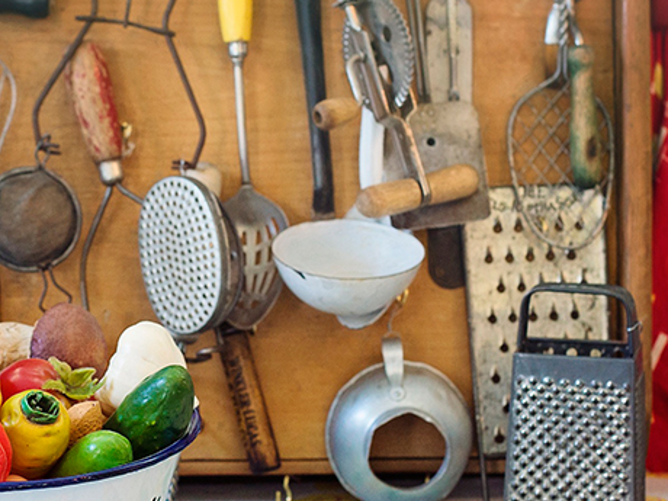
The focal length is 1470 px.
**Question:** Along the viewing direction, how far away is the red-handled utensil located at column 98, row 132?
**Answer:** 111.4 centimetres

